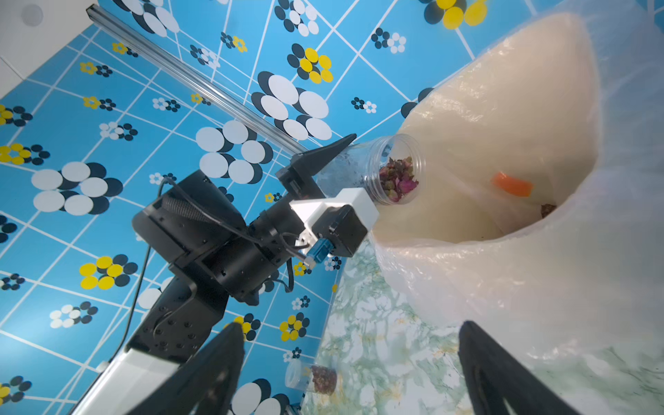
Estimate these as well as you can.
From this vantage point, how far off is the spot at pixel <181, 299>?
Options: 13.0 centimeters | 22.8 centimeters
22.8 centimeters
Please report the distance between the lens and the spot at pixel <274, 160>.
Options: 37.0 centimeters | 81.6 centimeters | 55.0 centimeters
81.6 centimeters
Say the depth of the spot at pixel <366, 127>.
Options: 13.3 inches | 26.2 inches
26.2 inches
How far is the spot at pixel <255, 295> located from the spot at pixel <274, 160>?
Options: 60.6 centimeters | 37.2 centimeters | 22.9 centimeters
60.6 centimeters
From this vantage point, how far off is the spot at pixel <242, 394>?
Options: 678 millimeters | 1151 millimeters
678 millimeters
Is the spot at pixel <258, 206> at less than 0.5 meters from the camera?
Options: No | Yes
No
